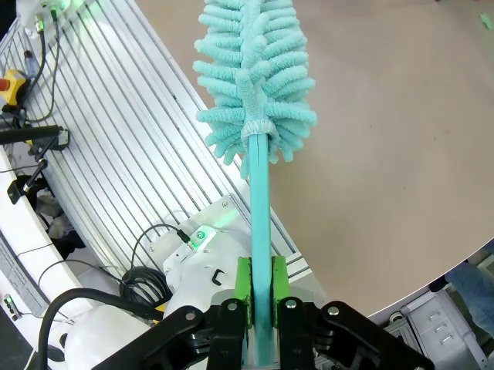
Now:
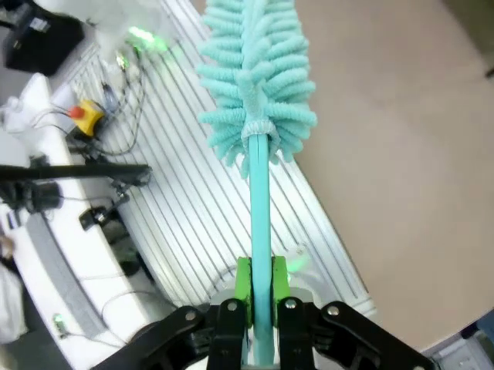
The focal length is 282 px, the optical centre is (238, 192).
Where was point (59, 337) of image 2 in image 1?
[13, 317]
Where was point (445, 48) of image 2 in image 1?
out of view
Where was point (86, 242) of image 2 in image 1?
[16, 215]
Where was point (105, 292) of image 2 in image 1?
[39, 264]
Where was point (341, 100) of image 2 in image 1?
hidden
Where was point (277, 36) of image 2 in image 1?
moved
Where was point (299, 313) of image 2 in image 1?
on the gripper
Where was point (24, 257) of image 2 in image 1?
out of view
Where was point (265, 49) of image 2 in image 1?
moved
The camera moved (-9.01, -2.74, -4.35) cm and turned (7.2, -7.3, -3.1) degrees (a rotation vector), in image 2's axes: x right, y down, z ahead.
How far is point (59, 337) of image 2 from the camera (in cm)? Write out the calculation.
Match in image 1: (13, 317)
Lens distortion: too large to triangulate
Depth by eye ~ 77.7 cm
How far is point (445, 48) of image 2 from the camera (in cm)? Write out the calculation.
Match in image 1: out of view, so can't triangulate
Depth by eye ~ 32.4 cm
